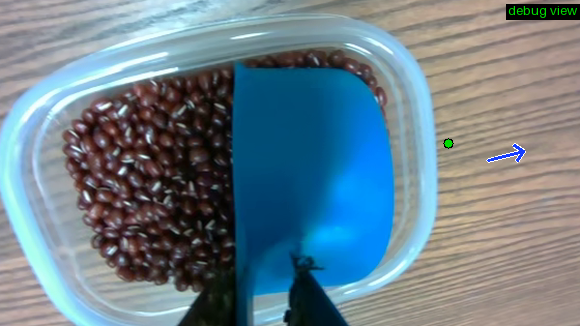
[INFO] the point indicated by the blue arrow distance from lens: 228 millimetres
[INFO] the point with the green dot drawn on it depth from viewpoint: 216 millimetres
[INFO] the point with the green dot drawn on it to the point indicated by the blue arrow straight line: 55 millimetres
